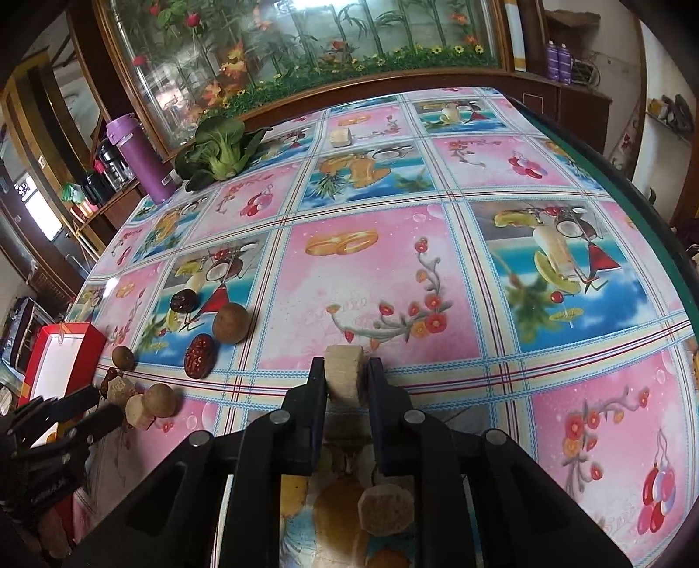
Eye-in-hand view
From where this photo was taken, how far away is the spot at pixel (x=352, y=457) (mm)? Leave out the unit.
106
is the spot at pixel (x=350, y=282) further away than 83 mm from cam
Yes.
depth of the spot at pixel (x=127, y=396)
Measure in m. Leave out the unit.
0.140
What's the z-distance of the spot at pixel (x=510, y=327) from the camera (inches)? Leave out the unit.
4.8
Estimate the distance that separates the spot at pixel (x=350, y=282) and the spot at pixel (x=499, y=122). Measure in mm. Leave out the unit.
344
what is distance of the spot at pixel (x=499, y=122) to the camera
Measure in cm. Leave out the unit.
28.2
